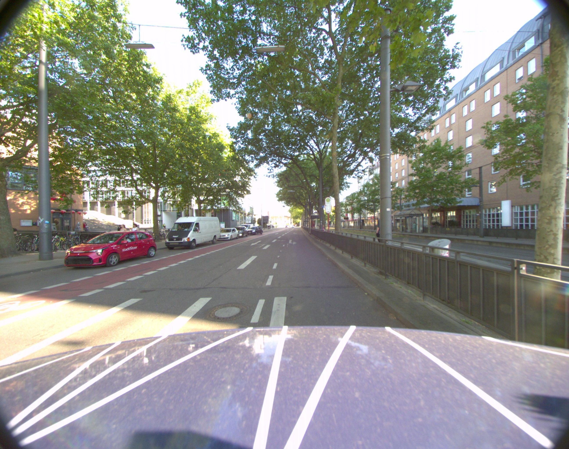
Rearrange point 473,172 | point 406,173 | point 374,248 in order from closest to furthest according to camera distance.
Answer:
1. point 374,248
2. point 473,172
3. point 406,173

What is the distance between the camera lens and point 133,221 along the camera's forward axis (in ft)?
199

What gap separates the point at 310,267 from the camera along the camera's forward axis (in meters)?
7.85

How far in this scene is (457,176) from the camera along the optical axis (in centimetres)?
2364

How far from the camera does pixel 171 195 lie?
102 ft

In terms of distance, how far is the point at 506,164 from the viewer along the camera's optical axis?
513 inches

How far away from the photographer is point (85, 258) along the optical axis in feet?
25.3

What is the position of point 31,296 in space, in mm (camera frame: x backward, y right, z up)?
(-5254, -6680, -1842)

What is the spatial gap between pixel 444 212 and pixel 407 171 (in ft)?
55.2

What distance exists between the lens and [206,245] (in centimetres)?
1833

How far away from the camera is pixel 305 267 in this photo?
25.7 ft

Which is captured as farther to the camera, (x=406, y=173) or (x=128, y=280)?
(x=406, y=173)

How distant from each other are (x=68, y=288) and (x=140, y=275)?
1.82m

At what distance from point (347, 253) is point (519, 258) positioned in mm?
8670

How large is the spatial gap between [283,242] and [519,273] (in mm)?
15041

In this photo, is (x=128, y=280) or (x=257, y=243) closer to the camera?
(x=128, y=280)

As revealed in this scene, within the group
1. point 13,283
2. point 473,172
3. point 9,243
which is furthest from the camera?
point 473,172

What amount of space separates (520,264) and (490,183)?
31.1m

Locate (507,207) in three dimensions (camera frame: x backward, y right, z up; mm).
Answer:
(-27166, 30152, 2604)

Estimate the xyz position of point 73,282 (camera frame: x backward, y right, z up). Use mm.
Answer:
(-6581, -6998, -1831)

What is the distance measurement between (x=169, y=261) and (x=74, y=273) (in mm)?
3318

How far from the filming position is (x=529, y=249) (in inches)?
449

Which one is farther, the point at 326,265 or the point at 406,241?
the point at 406,241
